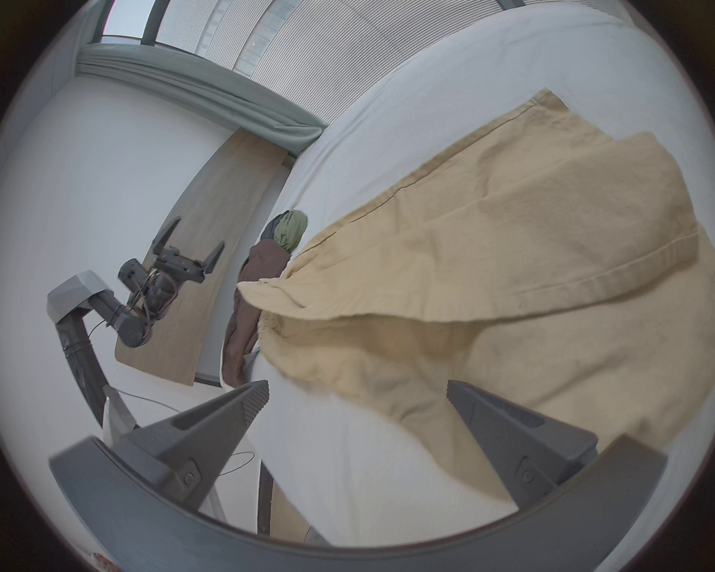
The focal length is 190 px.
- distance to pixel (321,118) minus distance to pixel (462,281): 84.8 centimetres.
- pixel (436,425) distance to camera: 10.2 centimetres.
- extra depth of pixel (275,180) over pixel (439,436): 97.2 centimetres.
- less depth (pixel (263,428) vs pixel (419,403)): Pixel (419,403).
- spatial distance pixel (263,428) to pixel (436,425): 30.7 centimetres.
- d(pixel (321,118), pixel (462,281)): 139.3 centimetres.
